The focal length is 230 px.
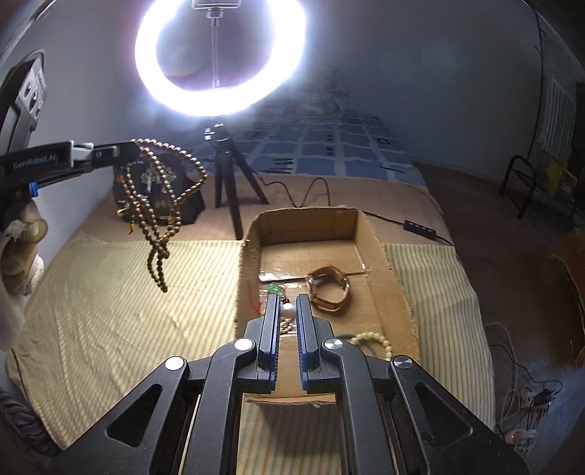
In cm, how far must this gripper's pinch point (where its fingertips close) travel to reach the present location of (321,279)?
18.8

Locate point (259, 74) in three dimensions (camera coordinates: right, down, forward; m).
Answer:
(-0.040, -0.242, 0.256)

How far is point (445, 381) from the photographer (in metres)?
0.187

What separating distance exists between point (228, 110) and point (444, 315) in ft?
1.436

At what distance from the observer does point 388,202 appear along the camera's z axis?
461 mm

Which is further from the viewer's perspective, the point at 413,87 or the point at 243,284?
the point at 413,87

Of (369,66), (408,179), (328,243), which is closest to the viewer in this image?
(328,243)

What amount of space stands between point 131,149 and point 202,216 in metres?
0.326

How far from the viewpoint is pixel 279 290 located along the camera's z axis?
299 mm

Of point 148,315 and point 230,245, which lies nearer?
point 148,315

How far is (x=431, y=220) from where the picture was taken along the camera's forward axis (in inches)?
16.36

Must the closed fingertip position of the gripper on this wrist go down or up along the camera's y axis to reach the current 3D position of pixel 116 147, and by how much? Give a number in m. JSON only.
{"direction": "up", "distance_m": 0.109}

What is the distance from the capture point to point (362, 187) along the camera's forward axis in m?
0.510

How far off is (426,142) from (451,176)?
0.316m

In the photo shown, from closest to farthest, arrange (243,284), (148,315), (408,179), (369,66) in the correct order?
(243,284) < (148,315) < (408,179) < (369,66)

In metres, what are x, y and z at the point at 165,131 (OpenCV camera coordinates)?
(-0.548, -0.499, 0.815)

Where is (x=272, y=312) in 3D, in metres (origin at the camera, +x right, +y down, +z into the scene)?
(-0.007, 0.033, 0.102)

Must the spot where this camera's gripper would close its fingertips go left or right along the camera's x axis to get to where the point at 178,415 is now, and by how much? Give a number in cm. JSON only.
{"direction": "left", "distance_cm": 3.3}

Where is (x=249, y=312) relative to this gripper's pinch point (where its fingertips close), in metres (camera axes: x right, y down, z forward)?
(-0.045, 0.043, 0.116)

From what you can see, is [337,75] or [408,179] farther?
[337,75]

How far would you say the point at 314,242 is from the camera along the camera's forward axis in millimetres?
364

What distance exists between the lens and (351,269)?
1.053ft

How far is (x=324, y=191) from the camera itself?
50.0 cm

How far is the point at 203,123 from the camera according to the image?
3.531 feet

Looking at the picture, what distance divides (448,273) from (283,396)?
307mm

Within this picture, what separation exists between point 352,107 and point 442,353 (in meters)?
1.532

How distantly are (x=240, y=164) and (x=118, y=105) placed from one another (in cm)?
63.5
